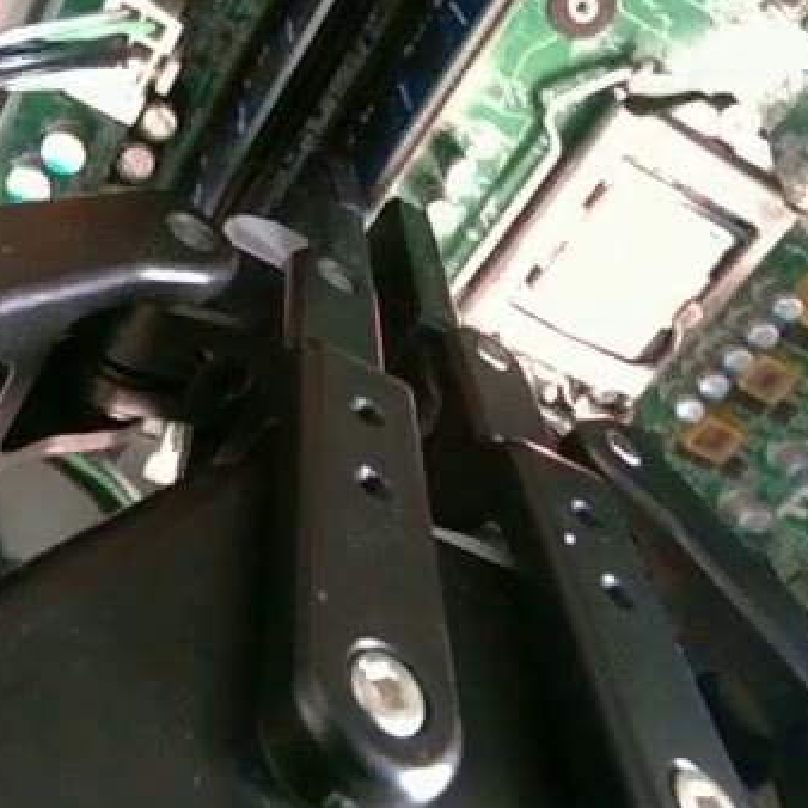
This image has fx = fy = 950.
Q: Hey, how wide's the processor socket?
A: Roughly 2.1 inches.
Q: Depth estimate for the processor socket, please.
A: Roughly 7.2 inches.
